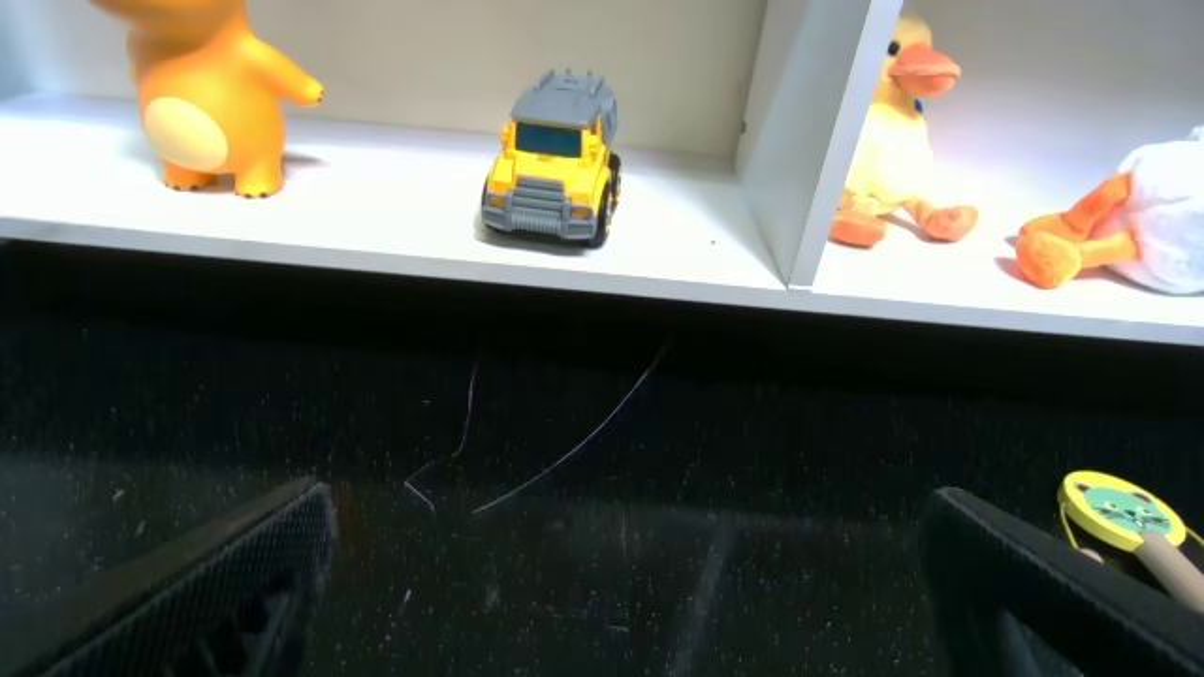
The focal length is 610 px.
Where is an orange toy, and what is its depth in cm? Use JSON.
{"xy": [215, 76], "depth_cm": 29.5}
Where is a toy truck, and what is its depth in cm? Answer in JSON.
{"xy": [550, 196], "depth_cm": 28.6}
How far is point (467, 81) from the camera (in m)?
0.43
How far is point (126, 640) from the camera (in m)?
0.06
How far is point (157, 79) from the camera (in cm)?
29.3
